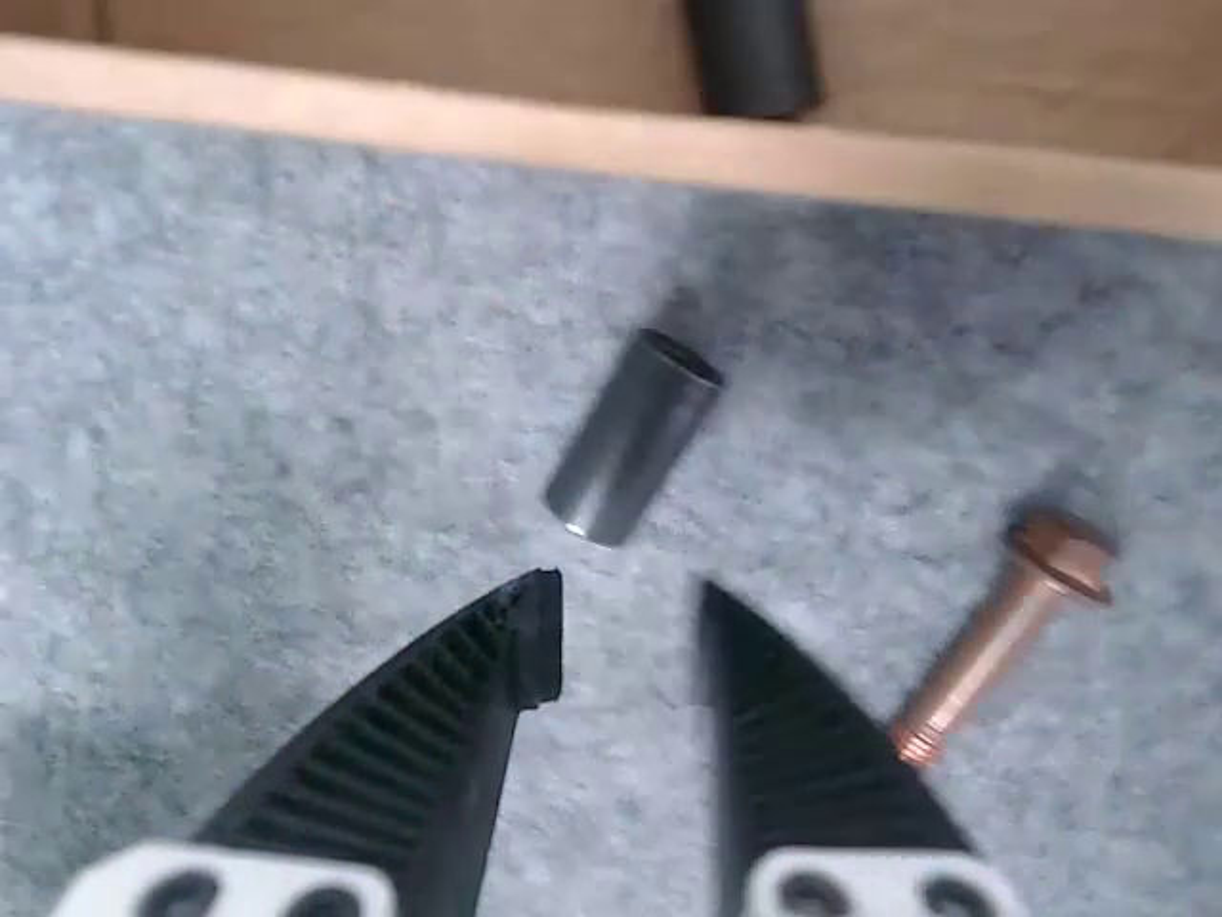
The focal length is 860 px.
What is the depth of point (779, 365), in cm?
15.0
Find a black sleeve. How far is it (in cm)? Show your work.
Position in the image: (631, 440)
Edges: (578, 533), (687, 345)
Size in the image = √((687 − 578)² + (533 − 345)²) = 217 px
Actual size ≈ 3.7 cm
Depth = focal length × actual size ÷ size in the image = 860 × 3.7 ÷ 217 = 14.7 cm
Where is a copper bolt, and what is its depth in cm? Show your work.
Position in the image: (993, 639)
Edges: (897, 711), (1096, 533)
Size in the image = √((1096 − 897)² + (711 − 533)²) = 267 px
Actual size ≈ 5.1 cm
Depth = focal length × actual size ÷ size in the image = 860 × 5.1 ÷ 267 = 16.4 cm
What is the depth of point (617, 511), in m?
0.14
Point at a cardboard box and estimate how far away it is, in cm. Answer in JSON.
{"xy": [575, 146], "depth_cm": 7.6}
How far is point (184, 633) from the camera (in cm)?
17.4
